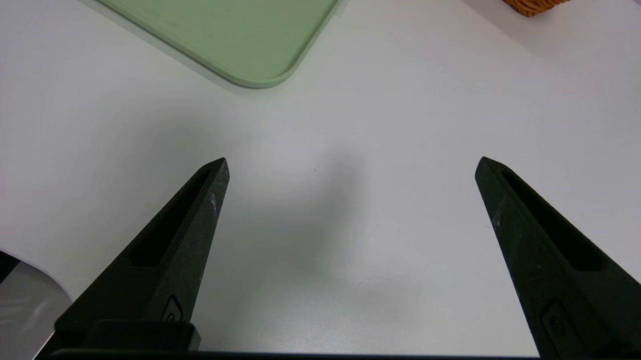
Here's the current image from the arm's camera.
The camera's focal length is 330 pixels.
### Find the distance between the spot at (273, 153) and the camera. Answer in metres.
The depth is 0.215 metres.

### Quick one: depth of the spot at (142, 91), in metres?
0.200 metres from the camera.

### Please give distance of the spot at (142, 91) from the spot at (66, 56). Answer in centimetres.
That's roughly 4.6 centimetres.

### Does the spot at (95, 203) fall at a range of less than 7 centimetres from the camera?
no

